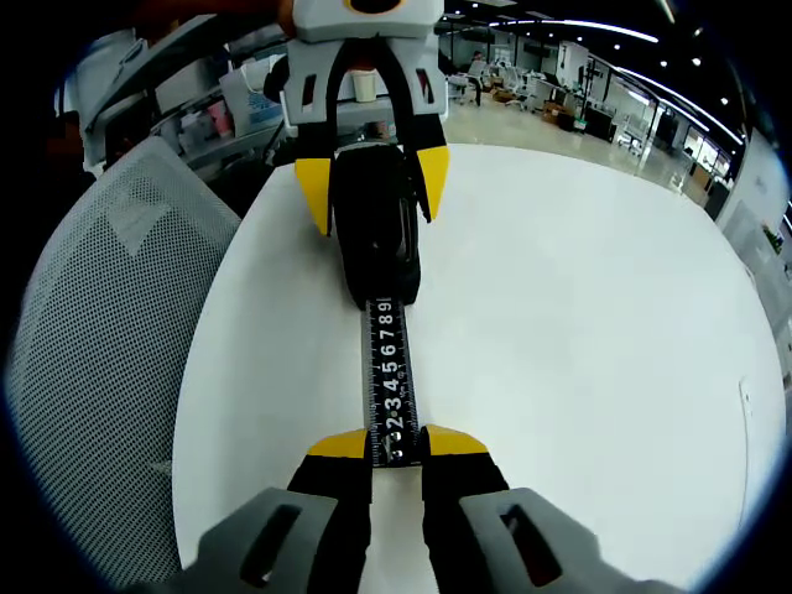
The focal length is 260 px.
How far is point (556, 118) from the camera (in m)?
2.711
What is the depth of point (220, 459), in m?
0.112
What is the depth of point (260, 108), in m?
0.546
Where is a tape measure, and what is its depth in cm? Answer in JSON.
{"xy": [394, 427], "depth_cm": 11.8}
